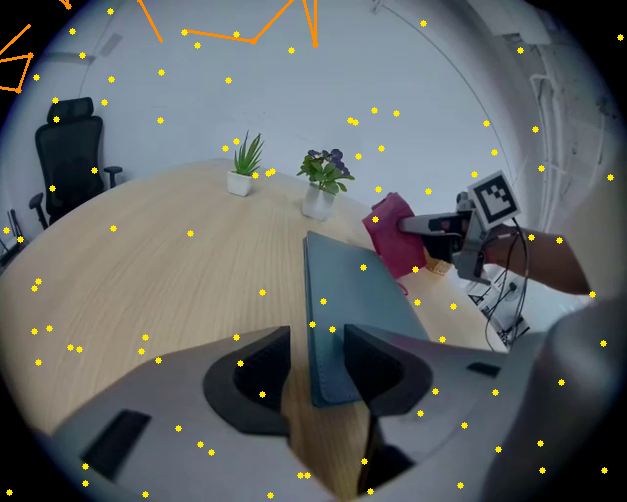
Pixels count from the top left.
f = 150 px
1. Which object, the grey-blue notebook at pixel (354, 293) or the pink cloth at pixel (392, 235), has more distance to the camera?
pink cloth
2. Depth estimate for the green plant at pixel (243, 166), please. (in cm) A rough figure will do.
27
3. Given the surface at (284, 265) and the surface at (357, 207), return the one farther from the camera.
surface at (357, 207)
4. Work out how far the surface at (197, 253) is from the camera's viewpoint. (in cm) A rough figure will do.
14
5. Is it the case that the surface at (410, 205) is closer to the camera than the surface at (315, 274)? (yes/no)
No
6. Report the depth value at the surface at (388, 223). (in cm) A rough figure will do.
25
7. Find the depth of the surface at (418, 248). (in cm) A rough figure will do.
24
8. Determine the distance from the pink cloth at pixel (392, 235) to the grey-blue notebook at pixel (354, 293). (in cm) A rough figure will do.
16
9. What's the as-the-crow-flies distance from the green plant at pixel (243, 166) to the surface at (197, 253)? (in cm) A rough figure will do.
22
